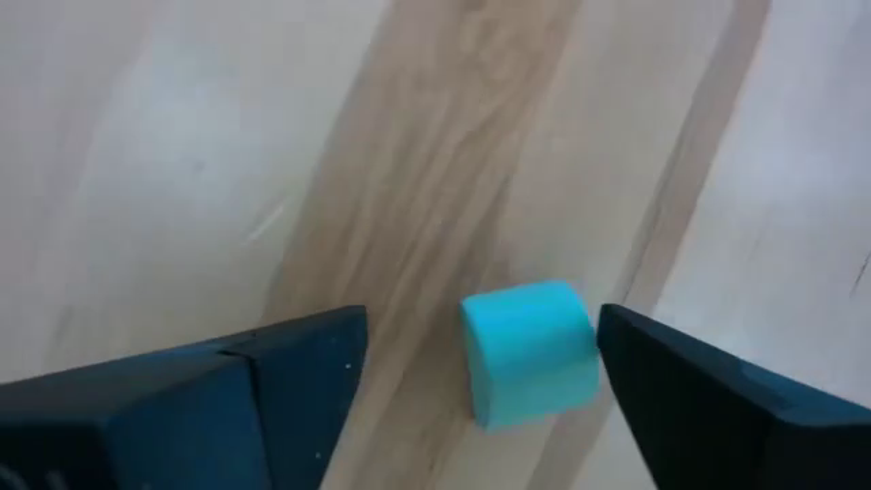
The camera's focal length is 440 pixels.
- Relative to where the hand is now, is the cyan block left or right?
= right
